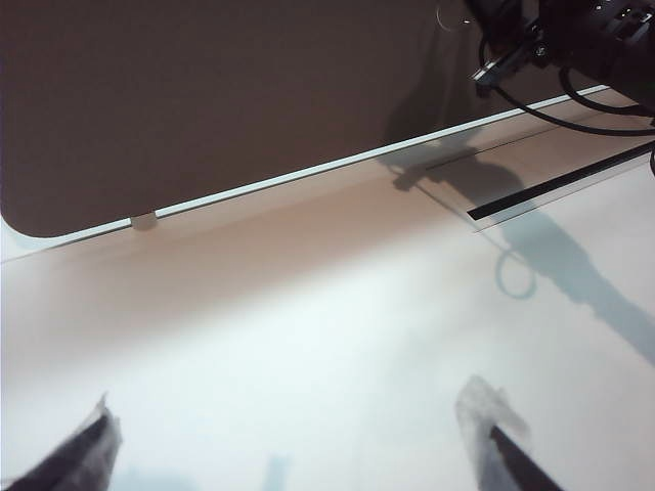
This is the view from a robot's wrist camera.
(1) What distance separates the white table at pixel (307, 338) from the camera?
Solution: 40.2 centimeters
(2) How far off is pixel (584, 54) from whoever took this picture?
Solution: 33.9 centimeters
(3) So how far away from us is pixel (428, 309) in this picture?
Solution: 43.7 centimeters
(4) At what distance from the camera does pixel (153, 196) appear?
Solution: 42.9 centimeters
(5) Of the two, pixel (201, 298) and pixel (45, 174), which is closest to the camera?
Solution: pixel (45, 174)
